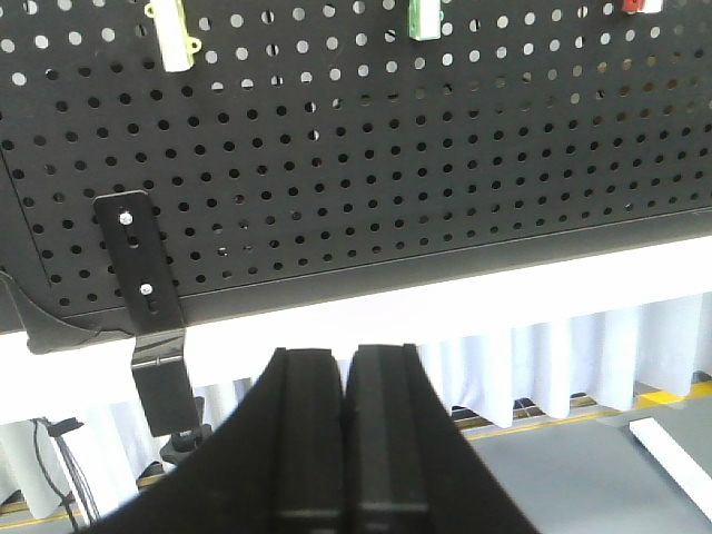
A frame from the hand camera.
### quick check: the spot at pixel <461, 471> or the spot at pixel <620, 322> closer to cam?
The spot at pixel <461, 471>

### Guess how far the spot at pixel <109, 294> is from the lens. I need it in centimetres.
33.6 cm

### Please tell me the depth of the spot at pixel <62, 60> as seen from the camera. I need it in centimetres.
28.0 cm

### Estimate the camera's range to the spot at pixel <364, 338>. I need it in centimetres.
35.1 cm

